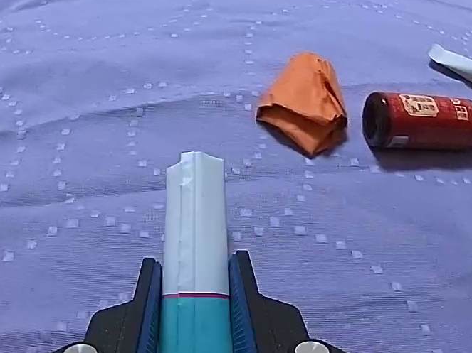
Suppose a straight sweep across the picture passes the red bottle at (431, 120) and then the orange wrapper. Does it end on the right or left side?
left
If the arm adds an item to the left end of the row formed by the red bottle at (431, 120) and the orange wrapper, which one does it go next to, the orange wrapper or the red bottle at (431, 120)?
the orange wrapper
